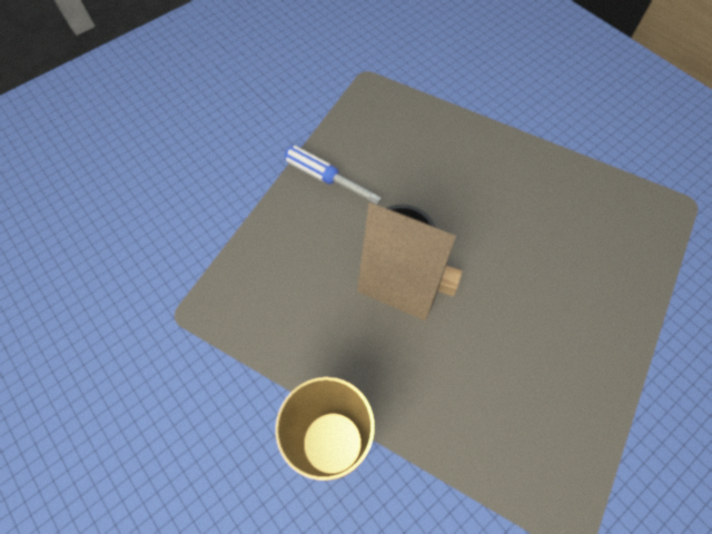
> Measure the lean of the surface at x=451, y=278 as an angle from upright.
90 degrees
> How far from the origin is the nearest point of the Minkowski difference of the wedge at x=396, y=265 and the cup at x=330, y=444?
3.9 inches
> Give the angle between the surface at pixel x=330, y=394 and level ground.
85 degrees
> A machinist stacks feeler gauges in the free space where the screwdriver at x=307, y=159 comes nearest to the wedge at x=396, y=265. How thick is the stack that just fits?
2.6 inches
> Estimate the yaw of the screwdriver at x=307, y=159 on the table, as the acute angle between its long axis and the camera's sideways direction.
33 degrees
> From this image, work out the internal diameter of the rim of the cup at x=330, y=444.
2.2 inches
